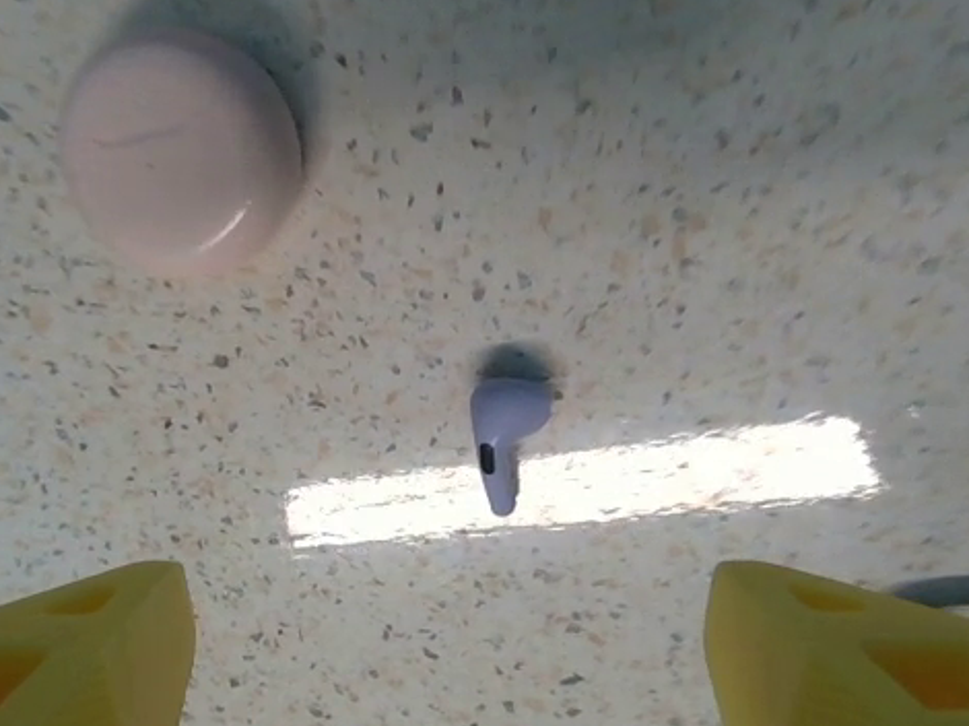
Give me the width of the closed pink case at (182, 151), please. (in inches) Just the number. 1.9
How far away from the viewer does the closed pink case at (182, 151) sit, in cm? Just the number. 15.1
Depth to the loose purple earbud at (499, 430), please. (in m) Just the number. 0.164
